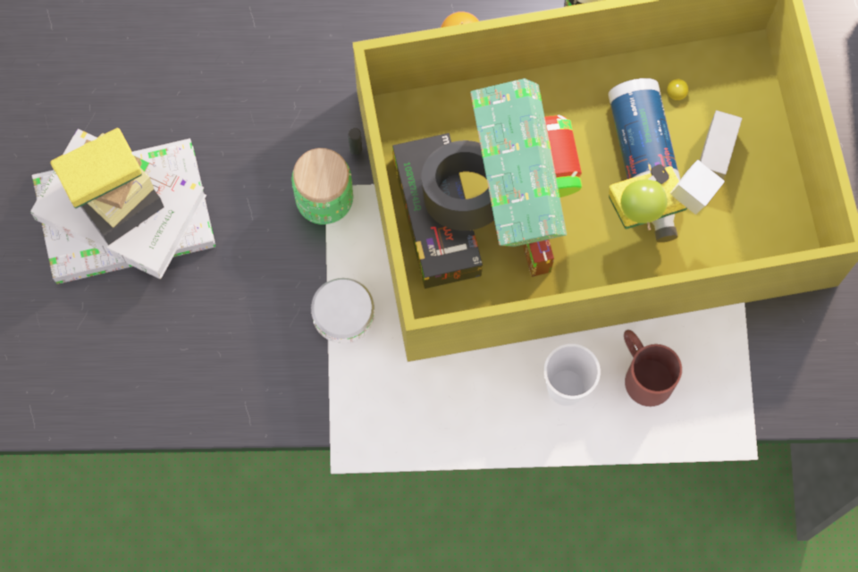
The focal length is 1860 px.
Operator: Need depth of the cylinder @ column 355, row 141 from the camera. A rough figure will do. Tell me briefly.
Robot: About 2.5 m from the camera.
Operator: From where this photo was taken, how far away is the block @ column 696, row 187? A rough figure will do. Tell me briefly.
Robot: About 2.4 m from the camera.
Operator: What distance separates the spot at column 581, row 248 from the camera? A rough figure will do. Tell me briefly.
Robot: 2.6 m, roughly.
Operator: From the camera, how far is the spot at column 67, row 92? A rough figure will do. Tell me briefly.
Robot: 2.6 m, roughly.
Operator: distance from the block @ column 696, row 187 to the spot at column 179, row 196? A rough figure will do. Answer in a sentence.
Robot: My estimate is 0.7 m.
